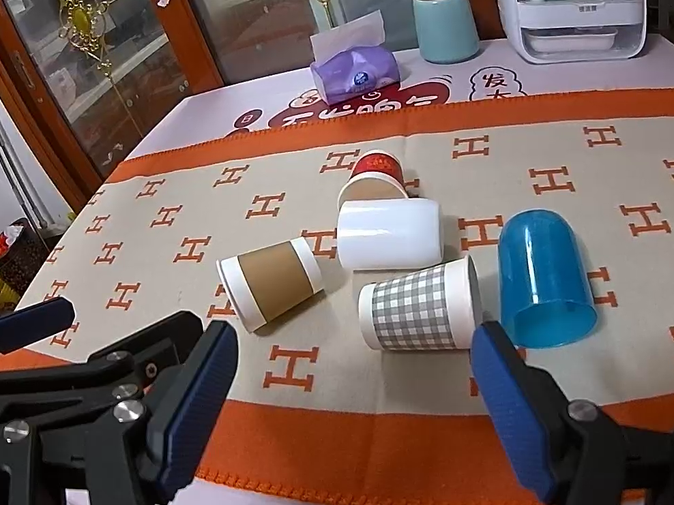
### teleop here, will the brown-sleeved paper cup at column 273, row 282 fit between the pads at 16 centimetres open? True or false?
true

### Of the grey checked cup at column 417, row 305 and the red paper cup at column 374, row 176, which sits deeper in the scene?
red paper cup

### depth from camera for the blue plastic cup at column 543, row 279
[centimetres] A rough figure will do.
27

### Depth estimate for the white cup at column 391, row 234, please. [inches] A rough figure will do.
14

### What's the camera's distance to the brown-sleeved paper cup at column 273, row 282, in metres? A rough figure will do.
0.35

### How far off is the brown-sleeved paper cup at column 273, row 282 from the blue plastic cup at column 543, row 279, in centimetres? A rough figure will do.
22

